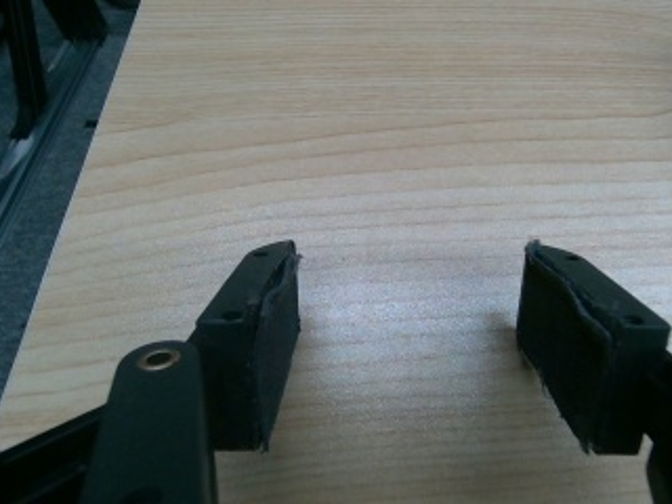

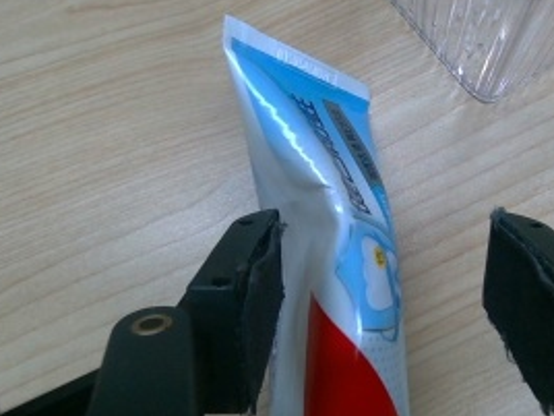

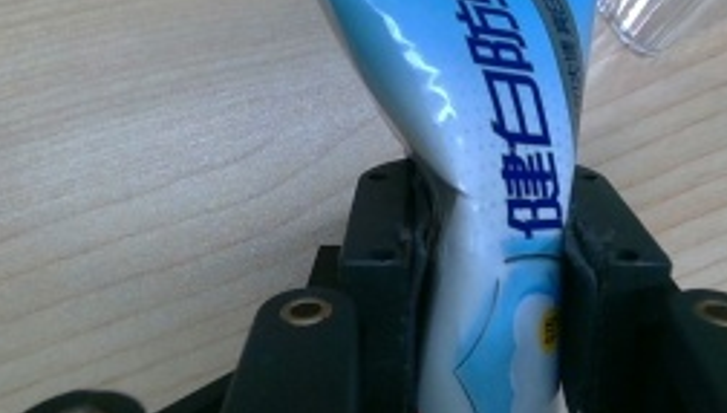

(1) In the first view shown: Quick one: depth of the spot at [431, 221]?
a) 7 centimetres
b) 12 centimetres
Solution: b) 12 centimetres
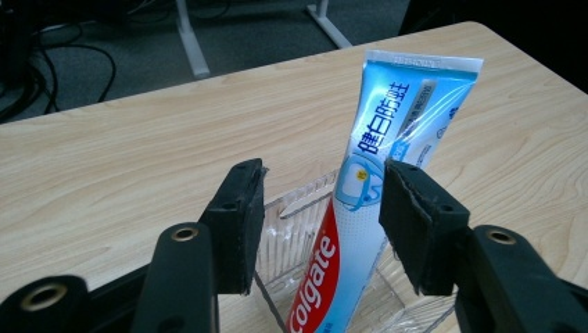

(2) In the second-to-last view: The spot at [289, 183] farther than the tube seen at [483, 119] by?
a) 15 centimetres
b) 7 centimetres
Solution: b) 7 centimetres
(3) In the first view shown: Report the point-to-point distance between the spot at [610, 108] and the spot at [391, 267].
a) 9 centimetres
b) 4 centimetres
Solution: a) 9 centimetres
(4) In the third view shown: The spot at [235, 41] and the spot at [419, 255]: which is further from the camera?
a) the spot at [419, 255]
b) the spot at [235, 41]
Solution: b) the spot at [235, 41]
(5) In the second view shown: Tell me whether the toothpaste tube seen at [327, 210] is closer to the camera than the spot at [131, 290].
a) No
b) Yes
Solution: b) Yes
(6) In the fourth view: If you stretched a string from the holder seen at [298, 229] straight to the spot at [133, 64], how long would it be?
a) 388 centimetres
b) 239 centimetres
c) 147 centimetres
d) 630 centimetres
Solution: c) 147 centimetres
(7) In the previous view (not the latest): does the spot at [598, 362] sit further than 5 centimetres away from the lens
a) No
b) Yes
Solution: b) Yes
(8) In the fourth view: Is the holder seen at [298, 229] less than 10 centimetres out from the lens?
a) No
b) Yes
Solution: a) No
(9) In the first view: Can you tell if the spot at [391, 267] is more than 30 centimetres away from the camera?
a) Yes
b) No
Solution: b) No
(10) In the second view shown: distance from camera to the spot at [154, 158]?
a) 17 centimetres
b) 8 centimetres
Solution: a) 17 centimetres
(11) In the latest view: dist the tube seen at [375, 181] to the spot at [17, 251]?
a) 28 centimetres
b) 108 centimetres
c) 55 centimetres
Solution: a) 28 centimetres
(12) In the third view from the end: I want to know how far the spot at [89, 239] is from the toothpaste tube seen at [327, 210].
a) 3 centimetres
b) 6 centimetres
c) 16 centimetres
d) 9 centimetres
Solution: d) 9 centimetres
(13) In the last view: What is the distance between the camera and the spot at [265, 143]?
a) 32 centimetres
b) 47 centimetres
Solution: a) 32 centimetres
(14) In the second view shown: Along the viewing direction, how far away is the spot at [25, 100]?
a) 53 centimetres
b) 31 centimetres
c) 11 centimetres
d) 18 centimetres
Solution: d) 18 centimetres
